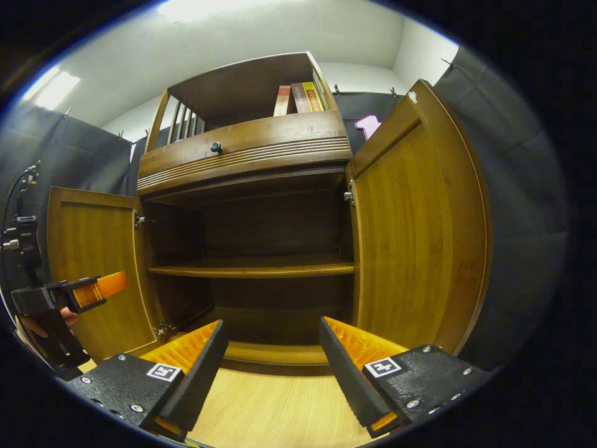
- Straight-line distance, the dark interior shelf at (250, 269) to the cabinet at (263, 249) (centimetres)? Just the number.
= 34.7
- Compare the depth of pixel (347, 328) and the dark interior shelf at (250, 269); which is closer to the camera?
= pixel (347, 328)
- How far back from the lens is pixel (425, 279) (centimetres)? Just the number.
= 16.2
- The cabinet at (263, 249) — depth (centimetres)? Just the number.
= 80.3
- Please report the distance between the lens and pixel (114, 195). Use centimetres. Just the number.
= 36.1
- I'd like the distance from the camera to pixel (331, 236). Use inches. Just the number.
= 31.8
